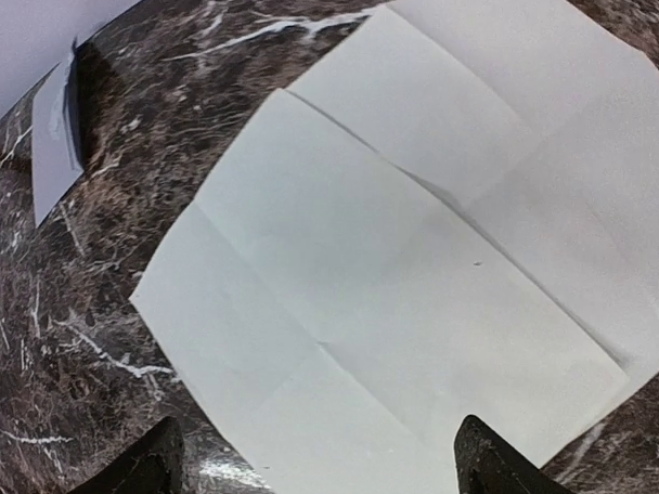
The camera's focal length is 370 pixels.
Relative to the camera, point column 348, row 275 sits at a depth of 19.1 centimeters.
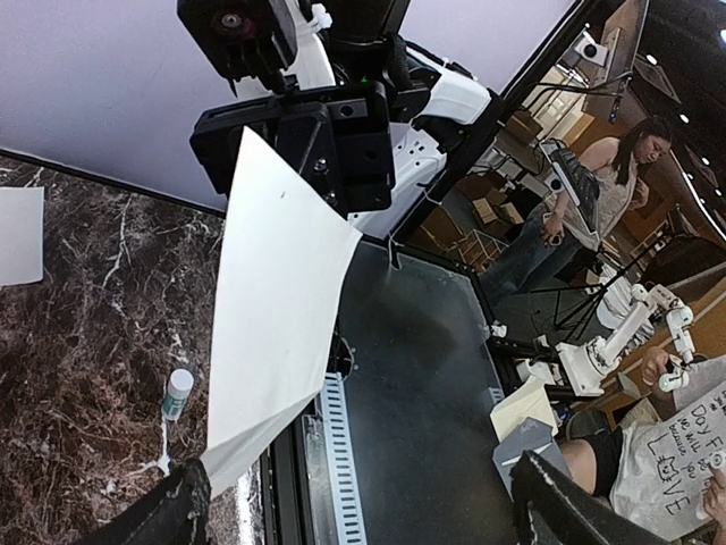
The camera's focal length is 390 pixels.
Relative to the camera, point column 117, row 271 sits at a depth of 46.5 centimeters.
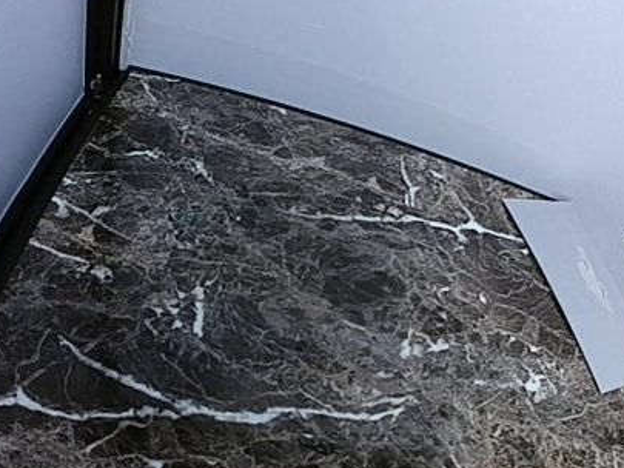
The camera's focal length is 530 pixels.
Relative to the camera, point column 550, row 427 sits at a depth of 36.2 centimeters.
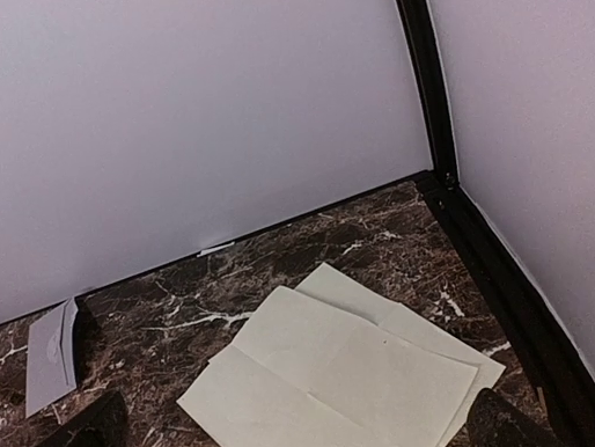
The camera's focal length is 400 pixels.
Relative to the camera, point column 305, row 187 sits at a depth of 58.2 centimeters.
